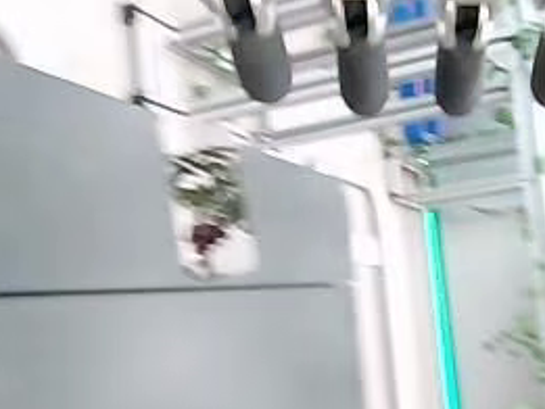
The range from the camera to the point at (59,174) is 45.9 centimetres.
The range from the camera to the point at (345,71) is 17.7 centimetres.
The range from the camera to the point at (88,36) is 126.0 centimetres.
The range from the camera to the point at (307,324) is 70.9 centimetres.
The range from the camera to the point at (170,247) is 53.7 centimetres.
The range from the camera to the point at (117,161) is 50.8 centimetres.
